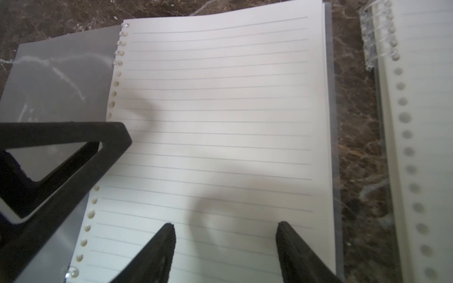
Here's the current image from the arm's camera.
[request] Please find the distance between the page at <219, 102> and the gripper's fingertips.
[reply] approximately 8.3cm
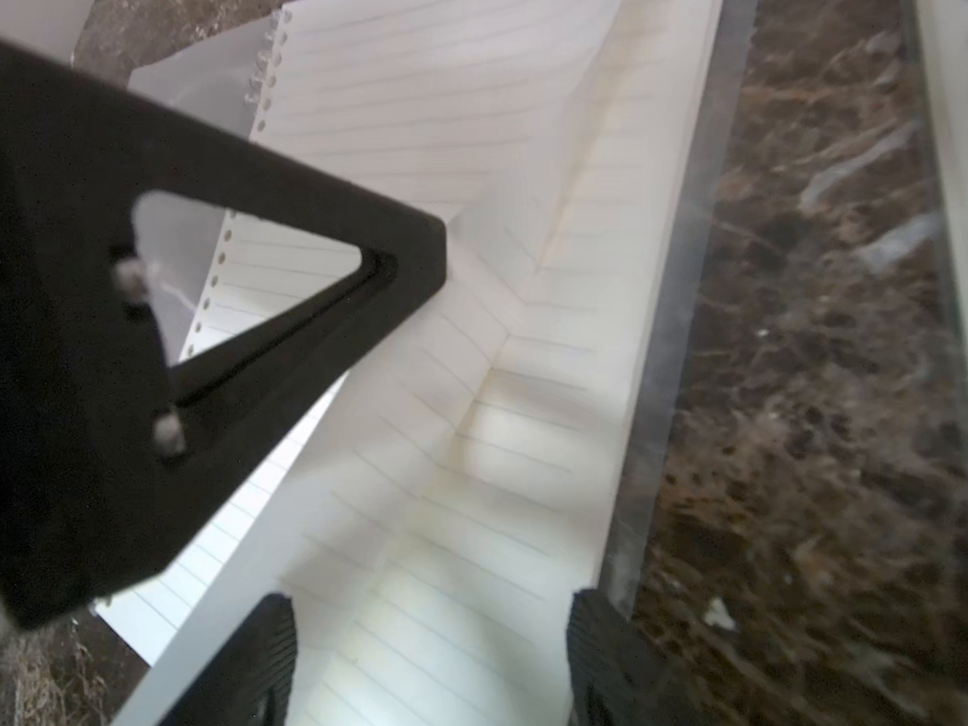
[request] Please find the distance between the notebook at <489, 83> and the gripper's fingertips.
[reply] approximately 14.2cm
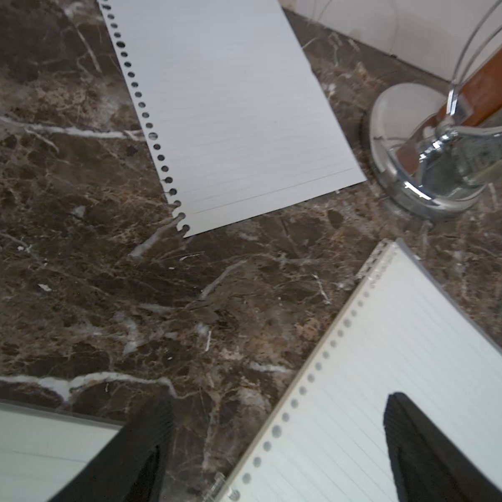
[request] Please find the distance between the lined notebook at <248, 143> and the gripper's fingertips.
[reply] approximately 20.4cm
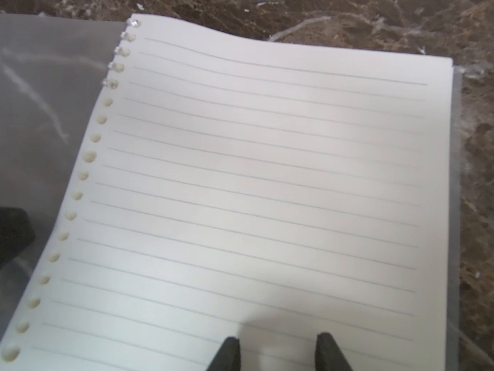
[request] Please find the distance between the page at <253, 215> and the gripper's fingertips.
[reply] approximately 5.4cm
